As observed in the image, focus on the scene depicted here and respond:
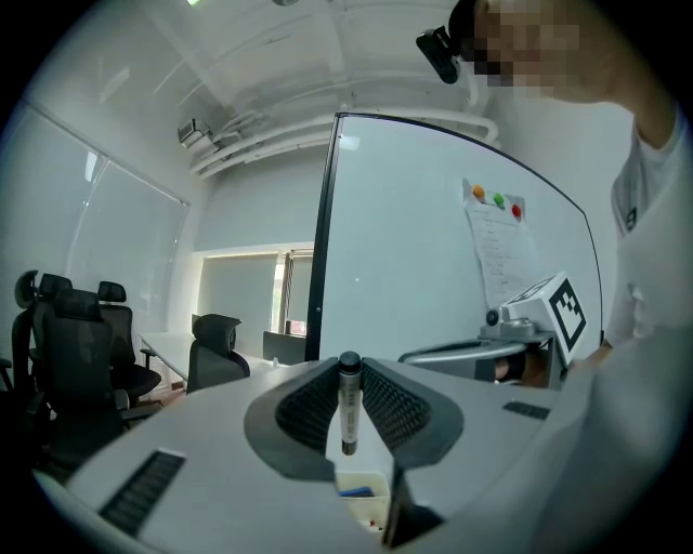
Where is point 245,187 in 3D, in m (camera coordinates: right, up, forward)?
(-1.273, 1.110, 1.687)

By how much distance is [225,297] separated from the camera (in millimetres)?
1632

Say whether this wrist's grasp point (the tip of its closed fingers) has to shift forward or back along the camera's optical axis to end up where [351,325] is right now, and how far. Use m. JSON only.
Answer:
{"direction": "forward", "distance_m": 0.109}

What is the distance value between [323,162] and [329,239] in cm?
174.1

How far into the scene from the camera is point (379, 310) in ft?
0.731

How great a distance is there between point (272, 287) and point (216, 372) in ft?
3.300

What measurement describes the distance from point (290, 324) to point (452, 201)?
1512 millimetres

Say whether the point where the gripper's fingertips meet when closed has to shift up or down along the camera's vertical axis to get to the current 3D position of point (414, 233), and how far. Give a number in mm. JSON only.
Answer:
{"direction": "up", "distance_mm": 122}

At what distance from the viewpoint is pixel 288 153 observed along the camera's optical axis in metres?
1.655

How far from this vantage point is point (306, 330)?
21.5 centimetres

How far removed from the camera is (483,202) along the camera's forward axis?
257 mm

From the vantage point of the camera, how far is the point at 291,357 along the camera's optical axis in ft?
3.616

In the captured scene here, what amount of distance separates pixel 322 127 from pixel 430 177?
163.3cm

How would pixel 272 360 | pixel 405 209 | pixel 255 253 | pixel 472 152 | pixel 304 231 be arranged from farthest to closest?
pixel 255 253
pixel 304 231
pixel 272 360
pixel 472 152
pixel 405 209

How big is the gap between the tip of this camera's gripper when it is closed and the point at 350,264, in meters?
0.143

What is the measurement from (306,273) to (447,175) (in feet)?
4.568

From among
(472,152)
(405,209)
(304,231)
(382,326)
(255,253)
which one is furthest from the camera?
(255,253)

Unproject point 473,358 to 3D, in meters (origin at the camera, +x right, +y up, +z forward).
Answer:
(0.089, -0.058, 0.092)

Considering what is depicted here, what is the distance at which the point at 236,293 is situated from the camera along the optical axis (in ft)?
5.269

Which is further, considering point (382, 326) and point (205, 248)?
point (205, 248)

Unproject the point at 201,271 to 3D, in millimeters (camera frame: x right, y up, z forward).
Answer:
(-1986, 80, 1792)

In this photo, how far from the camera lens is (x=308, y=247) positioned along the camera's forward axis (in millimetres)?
1452

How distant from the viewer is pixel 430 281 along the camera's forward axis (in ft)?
0.751

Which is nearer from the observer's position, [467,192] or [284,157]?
[467,192]

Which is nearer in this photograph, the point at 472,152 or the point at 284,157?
the point at 472,152

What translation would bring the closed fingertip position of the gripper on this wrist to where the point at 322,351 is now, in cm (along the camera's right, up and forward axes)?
(-4.4, -4.9, 10.3)

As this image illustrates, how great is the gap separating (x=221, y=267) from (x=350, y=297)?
2162 mm
